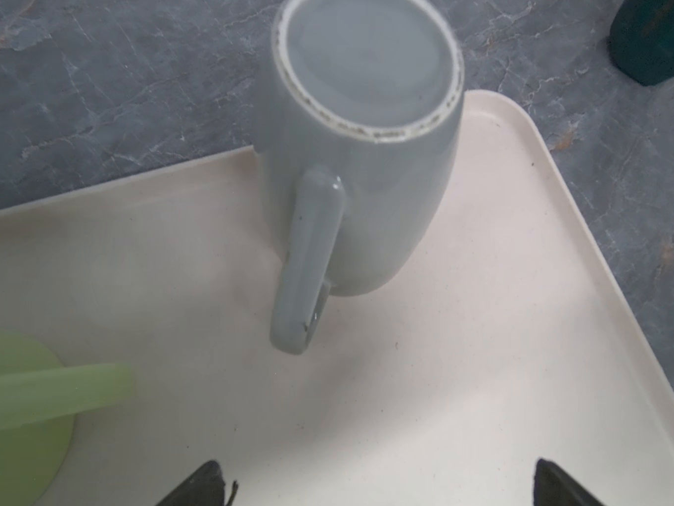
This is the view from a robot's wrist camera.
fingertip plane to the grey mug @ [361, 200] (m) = 0.04
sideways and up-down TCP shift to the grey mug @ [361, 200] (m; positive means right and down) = (-0.01, -0.06)
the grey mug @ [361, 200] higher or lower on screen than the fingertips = higher
